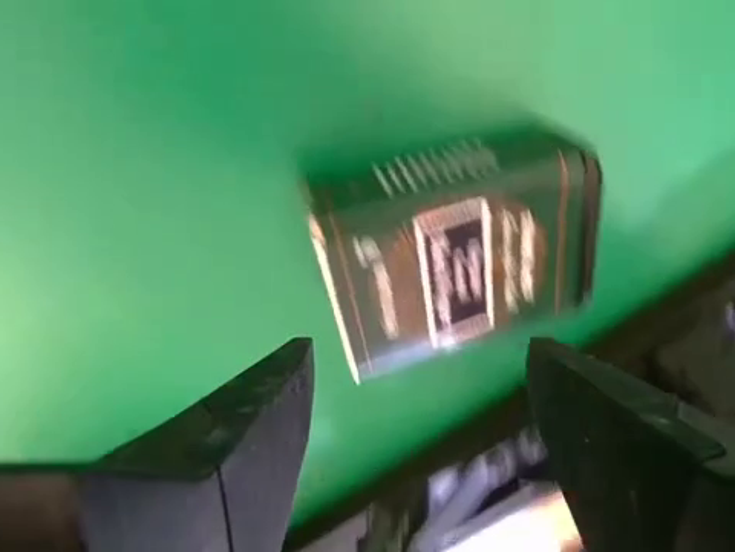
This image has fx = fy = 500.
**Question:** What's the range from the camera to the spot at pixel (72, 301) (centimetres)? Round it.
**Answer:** From the lens, the spot at pixel (72, 301) is about 18 centimetres away.

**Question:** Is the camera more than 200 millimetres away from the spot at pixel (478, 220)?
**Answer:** No.

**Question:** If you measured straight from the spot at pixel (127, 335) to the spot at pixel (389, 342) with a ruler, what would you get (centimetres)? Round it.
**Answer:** Measured point to point, the spot at pixel (127, 335) and the spot at pixel (389, 342) are 10 centimetres apart.

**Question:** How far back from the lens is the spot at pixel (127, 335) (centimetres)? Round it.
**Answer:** The spot at pixel (127, 335) has a depth from the camera of 19 centimetres.

